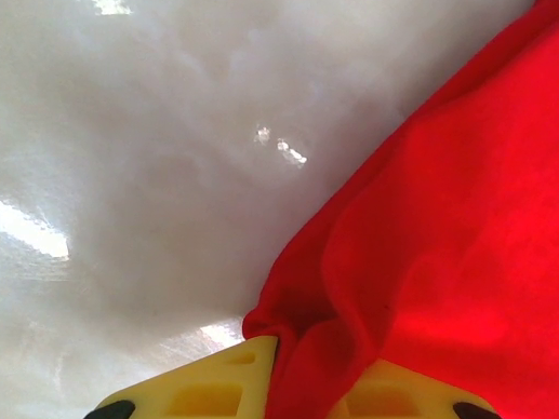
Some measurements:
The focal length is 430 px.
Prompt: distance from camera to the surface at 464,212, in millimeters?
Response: Its depth is about 104 mm.

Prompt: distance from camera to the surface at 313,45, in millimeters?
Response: Its depth is about 90 mm.

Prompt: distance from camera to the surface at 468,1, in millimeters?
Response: Its depth is about 93 mm.

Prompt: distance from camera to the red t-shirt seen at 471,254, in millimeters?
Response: Its depth is about 110 mm.

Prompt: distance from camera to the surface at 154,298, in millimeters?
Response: Its depth is about 99 mm.

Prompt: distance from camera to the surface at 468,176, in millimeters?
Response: Its depth is about 101 mm.

